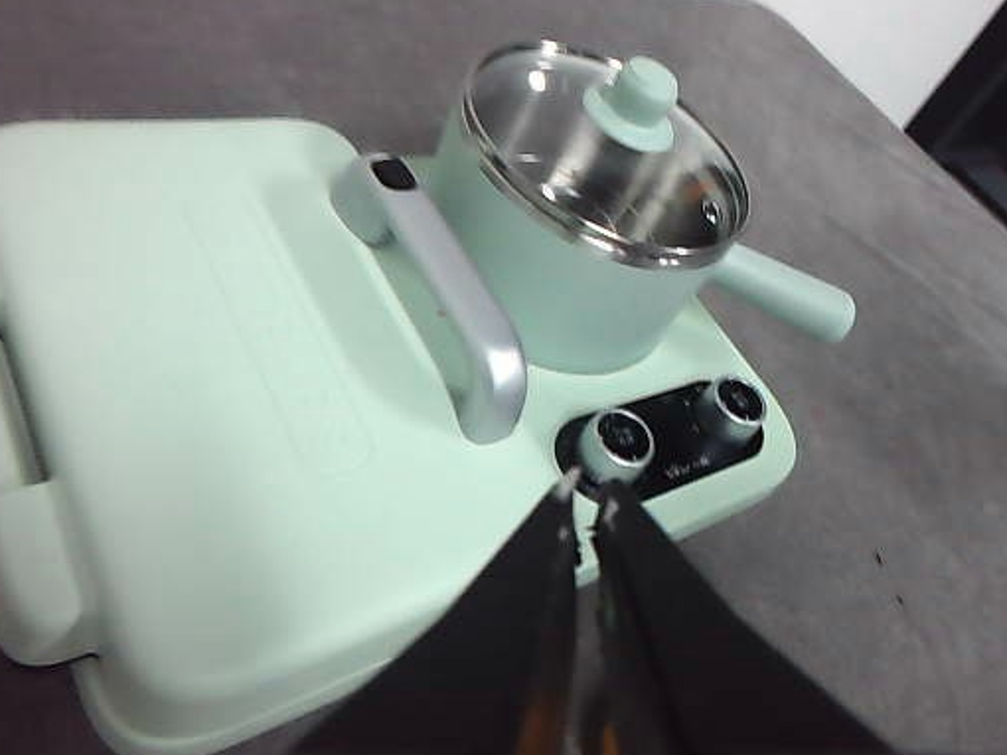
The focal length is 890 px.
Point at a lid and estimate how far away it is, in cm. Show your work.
Pixel: (587, 137)
Edges: (489, 58), (733, 239)
Size in pixels = √((733 − 489)² + (239 − 58)²) = 304 px
Actual size ≈ 15.1 cm
Depth = focal length × actual size ÷ size in pixels = 890 × 15.1 ÷ 304 = 44.2 cm
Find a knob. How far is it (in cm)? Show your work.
Pixel: (615, 443)
Edges: (579, 445), (654, 445)
Size in pixels = 654 − 579 = 75 px
Actual size ≈ 3.5 cm
Depth = focal length × actual size ÷ size in pixels = 890 × 3.5 ÷ 75 = 41.5 cm
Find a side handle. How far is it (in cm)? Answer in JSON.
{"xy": [382, 204], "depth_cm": 37.5}
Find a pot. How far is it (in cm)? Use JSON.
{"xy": [605, 244], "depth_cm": 38.8}
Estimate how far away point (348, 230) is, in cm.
40.4
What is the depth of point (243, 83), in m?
0.586
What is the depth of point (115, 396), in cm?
30.4
